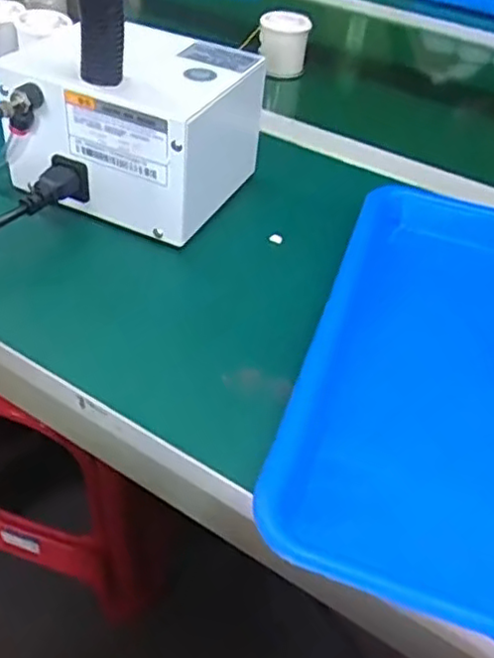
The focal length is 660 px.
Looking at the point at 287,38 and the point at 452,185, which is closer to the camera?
the point at 452,185

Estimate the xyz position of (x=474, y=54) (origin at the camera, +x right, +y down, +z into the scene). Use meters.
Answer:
(0.356, -0.432, 1.025)

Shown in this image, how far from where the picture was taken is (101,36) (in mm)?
413

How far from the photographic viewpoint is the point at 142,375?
1.312ft

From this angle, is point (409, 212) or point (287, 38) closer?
point (409, 212)

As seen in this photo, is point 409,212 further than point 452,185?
No

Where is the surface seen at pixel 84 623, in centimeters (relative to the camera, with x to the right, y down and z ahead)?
(-25.5, 46.0, 104.0)

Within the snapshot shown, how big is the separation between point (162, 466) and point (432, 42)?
0.912 metres

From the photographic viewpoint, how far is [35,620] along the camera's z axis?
103.9cm

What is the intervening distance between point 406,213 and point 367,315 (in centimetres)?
12.6

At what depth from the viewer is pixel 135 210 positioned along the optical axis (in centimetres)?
47.7

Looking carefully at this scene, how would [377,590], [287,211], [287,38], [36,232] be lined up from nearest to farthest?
[377,590] < [36,232] < [287,211] < [287,38]

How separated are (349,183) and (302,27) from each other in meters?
0.244

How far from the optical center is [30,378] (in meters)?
0.396

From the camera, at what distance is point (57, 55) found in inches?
17.46

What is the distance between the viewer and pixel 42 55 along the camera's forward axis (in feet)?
1.467

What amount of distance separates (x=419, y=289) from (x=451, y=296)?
3.0 cm

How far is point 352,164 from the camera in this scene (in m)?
0.599

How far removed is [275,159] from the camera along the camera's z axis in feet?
1.945

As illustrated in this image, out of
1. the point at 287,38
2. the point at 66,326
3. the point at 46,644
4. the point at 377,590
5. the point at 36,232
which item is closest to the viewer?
the point at 377,590

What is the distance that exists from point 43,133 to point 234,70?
14.6 centimetres

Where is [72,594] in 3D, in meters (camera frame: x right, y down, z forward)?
(-0.276, 0.418, 1.045)

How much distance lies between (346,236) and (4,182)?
0.276 meters
